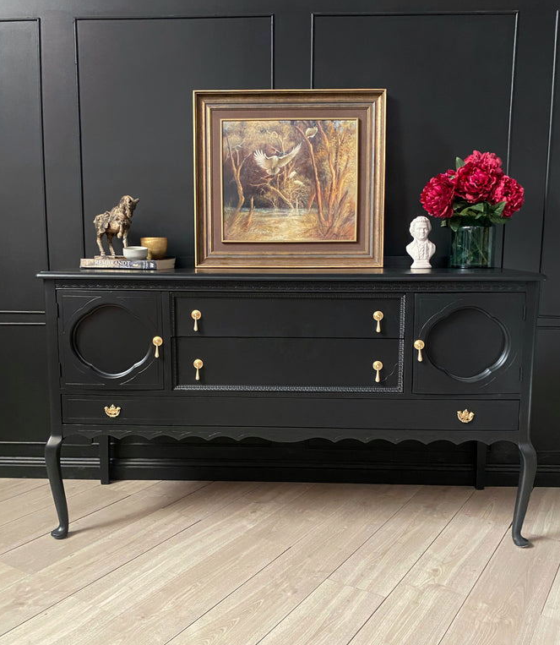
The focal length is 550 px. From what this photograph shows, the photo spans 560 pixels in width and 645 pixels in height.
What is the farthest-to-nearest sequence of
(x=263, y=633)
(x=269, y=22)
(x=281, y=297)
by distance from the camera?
(x=269, y=22) > (x=281, y=297) > (x=263, y=633)

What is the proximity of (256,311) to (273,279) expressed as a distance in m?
0.13

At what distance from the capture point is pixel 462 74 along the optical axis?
7.56 feet

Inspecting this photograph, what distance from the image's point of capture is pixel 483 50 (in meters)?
2.29

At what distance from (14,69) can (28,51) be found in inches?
3.9

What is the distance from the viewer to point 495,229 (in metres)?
2.27

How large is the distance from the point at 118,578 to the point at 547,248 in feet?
6.95

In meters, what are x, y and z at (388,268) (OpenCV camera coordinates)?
(0.46, -0.23, 2.32)

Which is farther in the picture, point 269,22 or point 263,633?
point 269,22

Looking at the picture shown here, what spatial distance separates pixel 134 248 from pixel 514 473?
1.93m

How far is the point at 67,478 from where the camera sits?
2.61m

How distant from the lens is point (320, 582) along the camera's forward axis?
1.78 meters

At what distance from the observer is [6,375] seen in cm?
257

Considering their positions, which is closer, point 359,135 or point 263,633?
point 263,633

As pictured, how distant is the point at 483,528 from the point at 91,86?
2.44 meters

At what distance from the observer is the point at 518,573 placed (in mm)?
1835

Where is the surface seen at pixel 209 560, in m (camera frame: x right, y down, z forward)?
(-0.24, 0.82, 1.90)

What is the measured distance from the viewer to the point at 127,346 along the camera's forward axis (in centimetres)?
202

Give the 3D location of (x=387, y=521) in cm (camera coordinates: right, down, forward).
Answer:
(42, 78, 218)

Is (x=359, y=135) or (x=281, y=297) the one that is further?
(x=359, y=135)

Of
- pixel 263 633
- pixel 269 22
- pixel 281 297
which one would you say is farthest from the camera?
pixel 269 22

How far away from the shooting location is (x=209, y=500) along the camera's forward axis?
236 cm

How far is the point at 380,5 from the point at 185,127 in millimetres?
957
